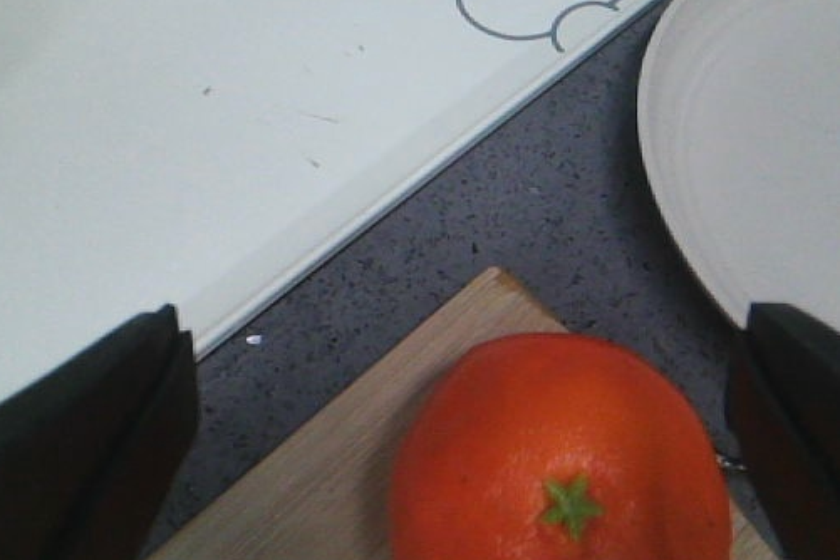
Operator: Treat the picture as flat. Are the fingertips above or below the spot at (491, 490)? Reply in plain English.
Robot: In the picture, the fingertips are above the spot at (491, 490).
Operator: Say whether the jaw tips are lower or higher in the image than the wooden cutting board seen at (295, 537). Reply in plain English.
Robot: In the image, the jaw tips appear higher than the wooden cutting board seen at (295, 537).
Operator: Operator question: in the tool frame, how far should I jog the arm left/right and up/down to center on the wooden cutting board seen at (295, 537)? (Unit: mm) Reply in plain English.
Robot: To center the wooden cutting board seen at (295, 537) on the tool axis, the gripper moves 38 mm left and 80 mm down.
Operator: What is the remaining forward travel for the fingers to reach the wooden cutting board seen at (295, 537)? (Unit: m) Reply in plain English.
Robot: The wooden cutting board seen at (295, 537) lies ahead of the gripper tips, along the gripper axis, by 0.059 m.
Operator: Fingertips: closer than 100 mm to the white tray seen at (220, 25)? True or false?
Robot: false
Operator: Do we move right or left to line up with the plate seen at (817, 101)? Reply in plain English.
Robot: In the photo, the plate seen at (817, 101) is found to the right of the gripper.
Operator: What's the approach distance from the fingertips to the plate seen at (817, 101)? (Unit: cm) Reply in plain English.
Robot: Ignoring sideways offset, the plate seen at (817, 101) is ahead of the fingertips along the gripper's axis by 18.2 cm.
